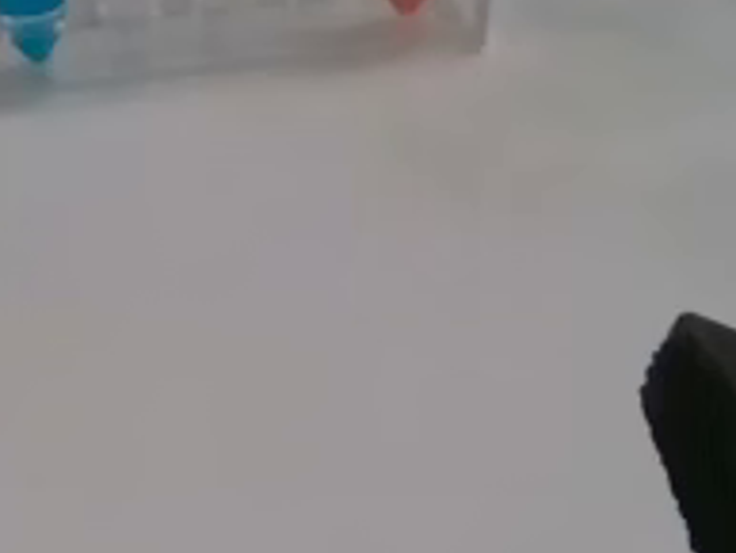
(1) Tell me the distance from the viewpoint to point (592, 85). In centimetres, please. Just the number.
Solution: 48.6
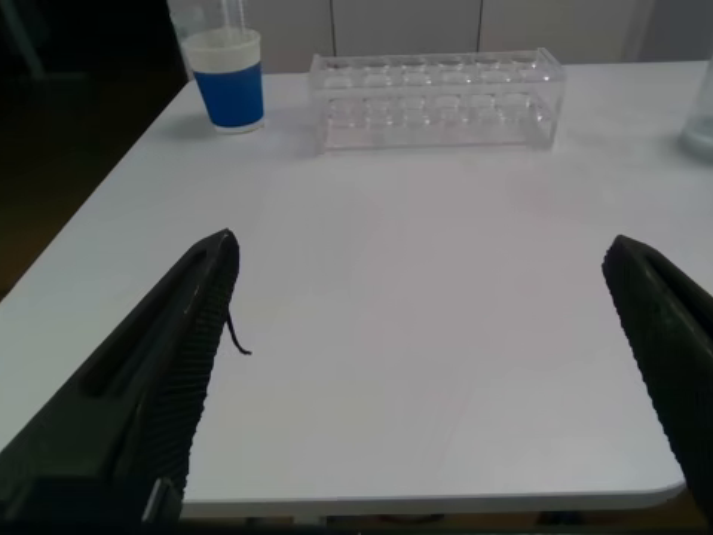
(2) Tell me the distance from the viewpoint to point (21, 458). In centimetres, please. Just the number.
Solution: 6.3
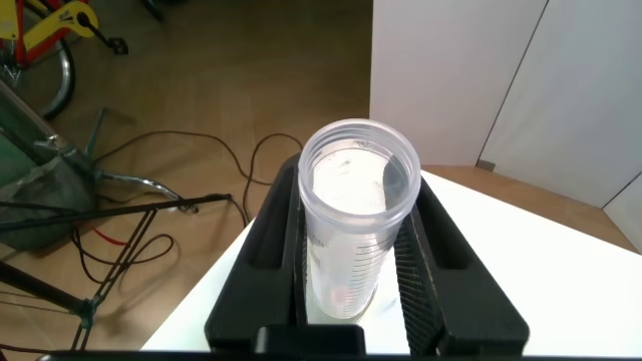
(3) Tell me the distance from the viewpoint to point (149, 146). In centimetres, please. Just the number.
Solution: 150.0
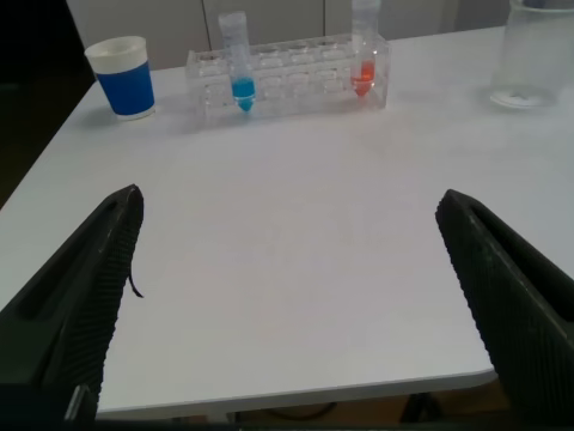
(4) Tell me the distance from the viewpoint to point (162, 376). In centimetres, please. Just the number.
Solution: 23.7
